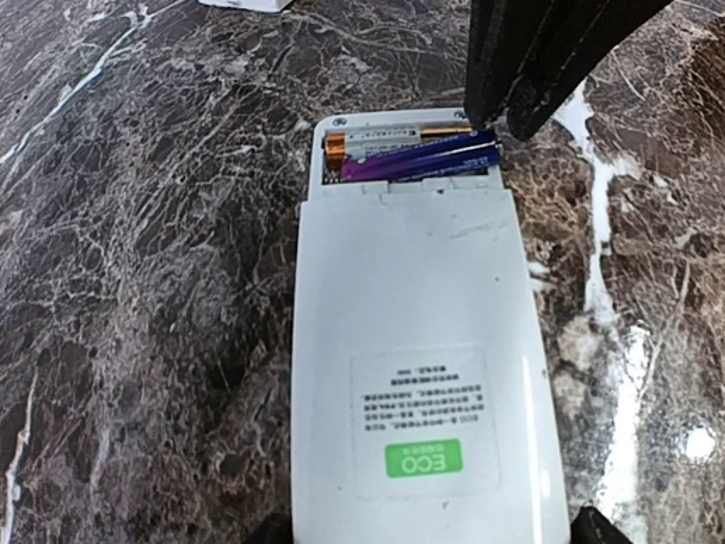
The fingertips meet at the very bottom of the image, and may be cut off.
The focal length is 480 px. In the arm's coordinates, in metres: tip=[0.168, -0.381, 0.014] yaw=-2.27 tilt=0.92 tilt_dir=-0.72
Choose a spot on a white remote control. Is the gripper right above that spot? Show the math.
White remote control: at (422, 393)
Spot straight below the gripper: (434, 537)
Error right in the picture ≈ -0.002 m
Error up in the picture ≈ 0.029 m
Picture right, in the arm's axes = (cos(yaw), sin(yaw)) = (cos(-2.27), sin(-2.27)) = (-0.644, -0.765)
Picture up, in the arm's axes = (-sin(yaw), cos(yaw)) = (0.765, -0.644)
Move = error right × picture right + error up × picture up = -0.002 × (-0.644, -0.765) + 0.029 × (0.765, -0.644) = (0.023, -0.017) m
New position = tip + move = (0.168, -0.381) + (0.023, -0.017) = (0.191, -0.398) m
Length of the move = √(0.023² + (-0.017)²) = 0.029 m
Lined up (within 0.02 m)? 0.029 ≥ 0.02, so no
